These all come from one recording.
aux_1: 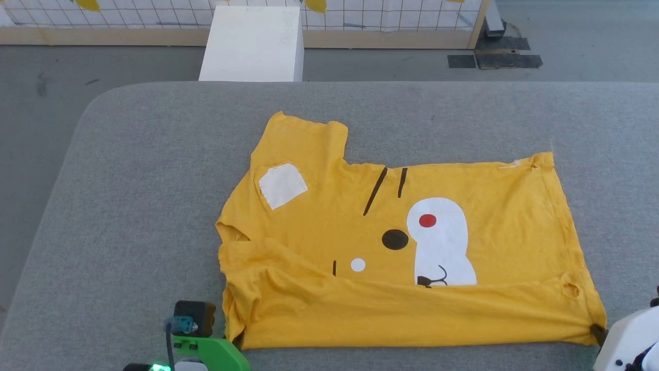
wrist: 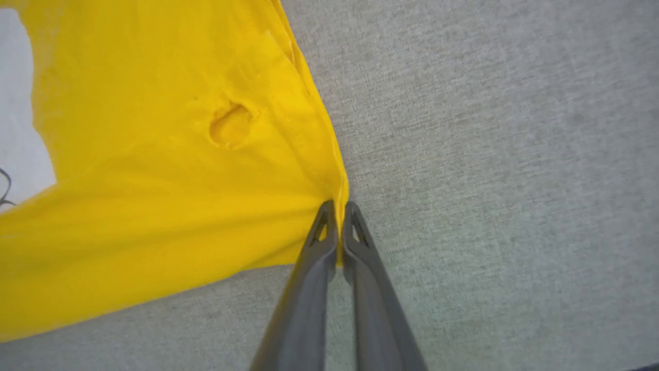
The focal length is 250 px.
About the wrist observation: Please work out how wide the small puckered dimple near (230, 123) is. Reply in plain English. The width of the small puckered dimple near (230, 123) is 1.6 cm.
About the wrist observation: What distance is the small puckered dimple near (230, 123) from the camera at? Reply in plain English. The picture puts the small puckered dimple near (230, 123) at a depth of 10.4 cm.
